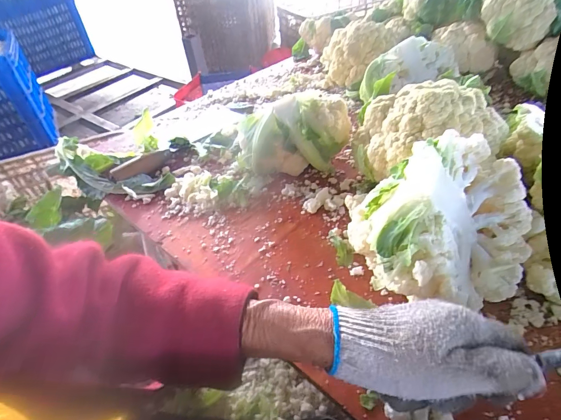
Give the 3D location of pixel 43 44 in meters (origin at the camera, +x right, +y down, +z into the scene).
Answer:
(-1.020, -0.712, 1.530)

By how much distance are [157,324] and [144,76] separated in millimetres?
1502

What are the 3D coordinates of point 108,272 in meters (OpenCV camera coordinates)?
(-0.138, 0.050, 0.285)

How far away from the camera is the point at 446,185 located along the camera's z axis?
0.304 m

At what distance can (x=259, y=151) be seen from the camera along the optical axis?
0.480m

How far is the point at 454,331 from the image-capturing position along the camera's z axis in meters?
0.230

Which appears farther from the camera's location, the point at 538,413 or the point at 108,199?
the point at 108,199

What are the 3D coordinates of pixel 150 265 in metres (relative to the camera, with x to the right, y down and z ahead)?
(-0.110, 0.048, 0.303)

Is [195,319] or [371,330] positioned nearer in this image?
[371,330]

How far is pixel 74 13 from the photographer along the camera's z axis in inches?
63.39

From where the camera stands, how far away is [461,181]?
0.328m

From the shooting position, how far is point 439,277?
0.288 m

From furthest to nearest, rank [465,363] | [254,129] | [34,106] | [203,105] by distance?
[34,106] > [203,105] > [254,129] > [465,363]

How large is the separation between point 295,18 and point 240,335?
61.64 inches

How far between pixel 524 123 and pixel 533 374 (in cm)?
32.4

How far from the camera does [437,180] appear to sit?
294mm

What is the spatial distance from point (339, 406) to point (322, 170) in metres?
0.311

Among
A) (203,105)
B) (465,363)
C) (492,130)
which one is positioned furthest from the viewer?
(203,105)

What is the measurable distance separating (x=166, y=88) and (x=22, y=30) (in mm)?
566

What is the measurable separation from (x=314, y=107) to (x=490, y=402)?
1.181ft

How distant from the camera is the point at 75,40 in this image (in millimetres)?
1609

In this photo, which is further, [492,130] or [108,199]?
[108,199]

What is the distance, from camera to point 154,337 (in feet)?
0.896
